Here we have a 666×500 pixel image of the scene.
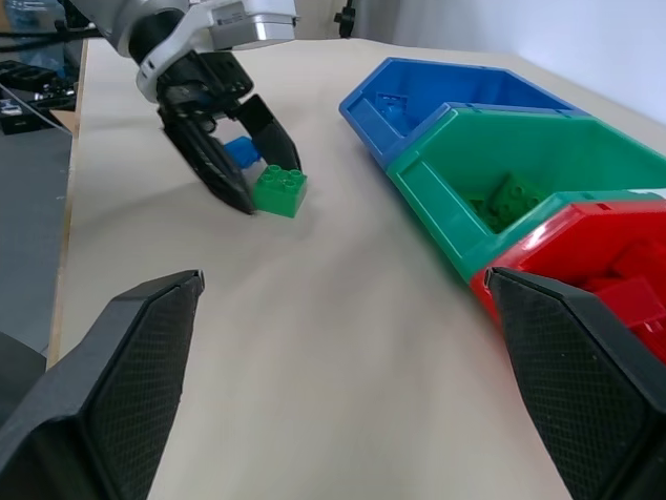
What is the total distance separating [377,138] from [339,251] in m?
0.114

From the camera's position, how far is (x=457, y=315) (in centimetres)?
24.1

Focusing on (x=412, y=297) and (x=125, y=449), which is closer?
(x=125, y=449)

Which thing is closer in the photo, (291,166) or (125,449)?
(125,449)

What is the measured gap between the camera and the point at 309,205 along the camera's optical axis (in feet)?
1.000

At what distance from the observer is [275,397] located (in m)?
0.184

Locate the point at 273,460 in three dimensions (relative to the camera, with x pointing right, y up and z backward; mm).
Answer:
(-23, -83, -162)

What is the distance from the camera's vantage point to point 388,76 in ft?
1.250

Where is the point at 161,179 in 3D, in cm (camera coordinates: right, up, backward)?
(-12.4, 5.1, -29.7)

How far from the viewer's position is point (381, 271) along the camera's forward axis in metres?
0.261

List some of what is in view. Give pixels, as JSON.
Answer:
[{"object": "blue block", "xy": [240, 150]}]

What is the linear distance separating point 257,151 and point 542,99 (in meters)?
0.263

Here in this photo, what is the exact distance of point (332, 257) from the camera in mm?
265

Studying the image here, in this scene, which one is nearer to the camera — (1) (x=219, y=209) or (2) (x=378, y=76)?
(1) (x=219, y=209)

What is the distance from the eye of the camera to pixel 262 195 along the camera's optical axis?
284mm

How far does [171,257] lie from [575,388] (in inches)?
8.60

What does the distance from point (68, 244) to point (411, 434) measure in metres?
0.212

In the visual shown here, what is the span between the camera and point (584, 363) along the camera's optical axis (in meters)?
0.068
